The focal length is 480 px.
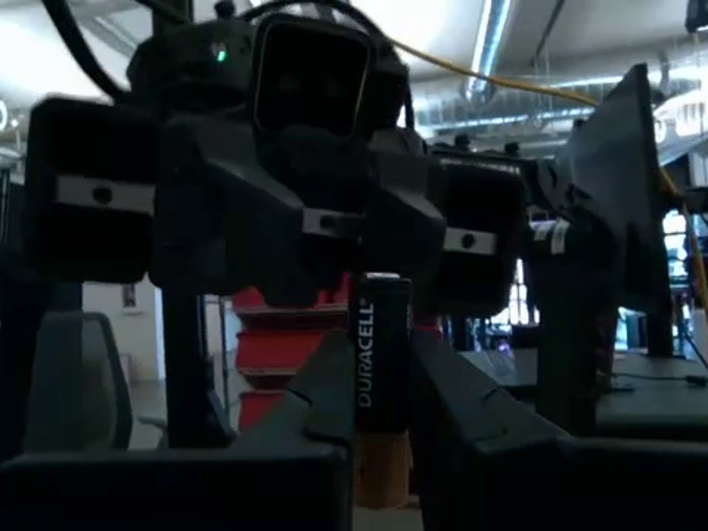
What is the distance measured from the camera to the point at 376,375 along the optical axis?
0.100 meters

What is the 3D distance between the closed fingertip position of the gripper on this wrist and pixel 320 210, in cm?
9.1

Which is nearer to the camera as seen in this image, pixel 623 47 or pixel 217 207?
pixel 217 207

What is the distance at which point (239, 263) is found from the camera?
136 mm

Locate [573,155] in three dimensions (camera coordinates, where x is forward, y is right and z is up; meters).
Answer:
(1.075, 0.476, 0.240)

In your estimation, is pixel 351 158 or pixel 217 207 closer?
pixel 217 207

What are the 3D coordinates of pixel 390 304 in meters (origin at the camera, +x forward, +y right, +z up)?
(0.102, 0.007, -0.008)

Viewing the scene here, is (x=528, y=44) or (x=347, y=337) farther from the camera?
(x=528, y=44)

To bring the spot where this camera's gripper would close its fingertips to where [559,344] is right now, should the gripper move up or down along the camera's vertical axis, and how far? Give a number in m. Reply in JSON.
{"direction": "down", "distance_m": 0.054}

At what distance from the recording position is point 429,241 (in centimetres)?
12.5

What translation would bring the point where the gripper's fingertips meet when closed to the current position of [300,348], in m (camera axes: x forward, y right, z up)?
(2.458, -0.298, -0.430)

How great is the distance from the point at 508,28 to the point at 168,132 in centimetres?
397.5

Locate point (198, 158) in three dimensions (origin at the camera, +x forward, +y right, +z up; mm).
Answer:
(151, -50, 34)

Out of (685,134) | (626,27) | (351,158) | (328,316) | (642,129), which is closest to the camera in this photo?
(351,158)

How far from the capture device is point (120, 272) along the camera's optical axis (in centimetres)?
17.1

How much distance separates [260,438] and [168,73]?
0.231 m

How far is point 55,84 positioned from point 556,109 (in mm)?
4487

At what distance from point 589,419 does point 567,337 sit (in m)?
0.074

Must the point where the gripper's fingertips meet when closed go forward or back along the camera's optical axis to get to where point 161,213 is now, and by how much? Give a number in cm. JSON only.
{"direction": "forward", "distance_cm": 5.2}

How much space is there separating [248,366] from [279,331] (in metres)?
0.259

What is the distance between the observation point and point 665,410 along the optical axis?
760 millimetres

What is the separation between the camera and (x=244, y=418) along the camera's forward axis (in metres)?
2.576

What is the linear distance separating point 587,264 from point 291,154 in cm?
33.9

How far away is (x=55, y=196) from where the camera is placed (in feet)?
0.508

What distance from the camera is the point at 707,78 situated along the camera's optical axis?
436.0 centimetres

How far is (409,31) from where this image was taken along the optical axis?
359.0cm

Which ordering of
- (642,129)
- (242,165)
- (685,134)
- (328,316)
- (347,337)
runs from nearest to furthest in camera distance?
(347,337)
(242,165)
(642,129)
(328,316)
(685,134)
